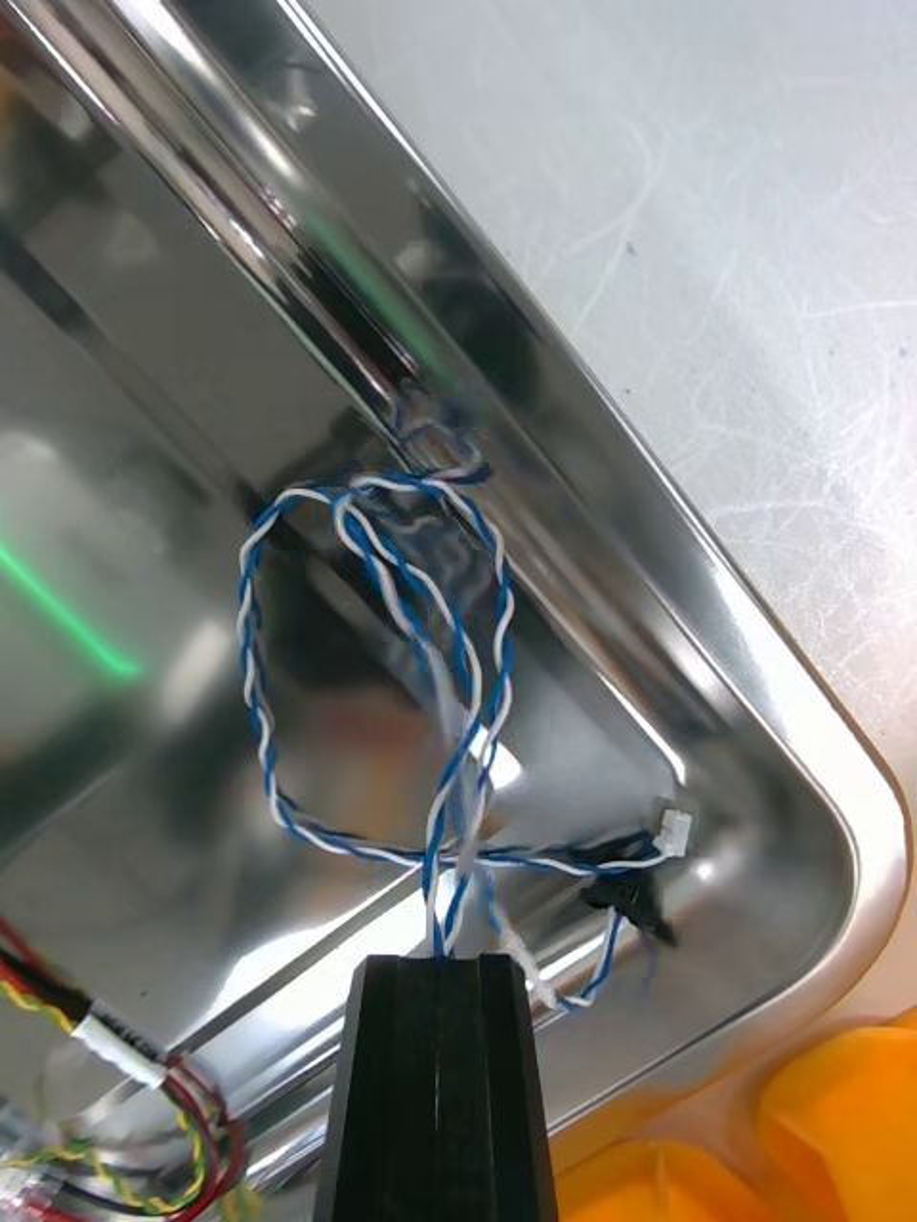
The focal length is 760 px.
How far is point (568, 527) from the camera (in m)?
0.12
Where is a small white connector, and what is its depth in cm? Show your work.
Location: (677, 829)
Edge pixels: (668, 856), (678, 810)
Apparent size = sqrt((678 - 668)^2 + (856 - 810)^2) = 47 px
Real size: about 1.0 cm
Distance from the camera = focal length * real size / apparent size = 760 * 1.0 / 47 = 16.2 cm
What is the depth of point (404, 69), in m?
0.11
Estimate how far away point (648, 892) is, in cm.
15.7
